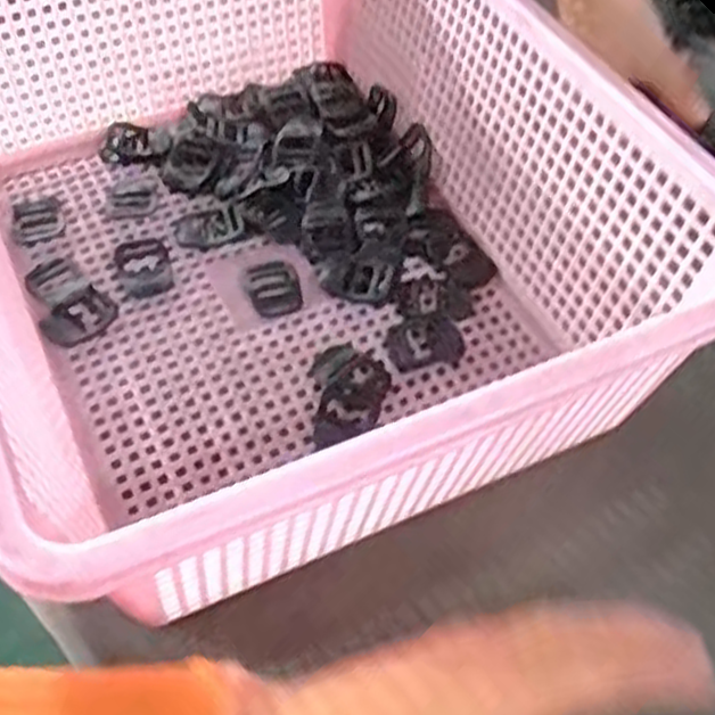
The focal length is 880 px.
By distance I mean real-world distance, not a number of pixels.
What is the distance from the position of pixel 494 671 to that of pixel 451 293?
0.813 ft

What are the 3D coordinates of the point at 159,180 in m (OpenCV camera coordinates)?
(-0.122, -0.110, 0.540)

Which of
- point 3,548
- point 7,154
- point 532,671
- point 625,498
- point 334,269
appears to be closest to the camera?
point 3,548

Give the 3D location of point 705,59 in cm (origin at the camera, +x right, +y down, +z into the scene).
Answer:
(25.9, -22.2, 66.4)

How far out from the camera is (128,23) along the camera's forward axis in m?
0.542

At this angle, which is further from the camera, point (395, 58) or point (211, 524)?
point (395, 58)

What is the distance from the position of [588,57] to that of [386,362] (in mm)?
175

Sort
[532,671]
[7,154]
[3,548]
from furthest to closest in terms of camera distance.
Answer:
1. [7,154]
2. [532,671]
3. [3,548]

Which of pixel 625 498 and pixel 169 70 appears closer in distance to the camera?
pixel 625 498

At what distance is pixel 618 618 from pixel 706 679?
0.107ft

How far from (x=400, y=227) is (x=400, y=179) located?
0.122ft

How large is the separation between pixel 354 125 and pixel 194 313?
0.173 m

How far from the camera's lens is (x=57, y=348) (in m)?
0.456

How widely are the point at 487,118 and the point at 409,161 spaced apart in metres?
0.070

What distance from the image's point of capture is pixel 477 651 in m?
0.283

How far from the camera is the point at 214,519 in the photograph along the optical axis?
0.256 metres

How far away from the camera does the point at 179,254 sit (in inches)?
19.73

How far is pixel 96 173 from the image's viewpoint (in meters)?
0.547

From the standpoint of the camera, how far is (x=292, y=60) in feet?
1.978

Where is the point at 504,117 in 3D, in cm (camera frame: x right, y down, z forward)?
(7.9, -12.8, 47.2)

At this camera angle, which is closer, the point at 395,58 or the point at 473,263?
the point at 473,263

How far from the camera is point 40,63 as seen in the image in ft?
1.740

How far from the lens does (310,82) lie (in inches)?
23.29
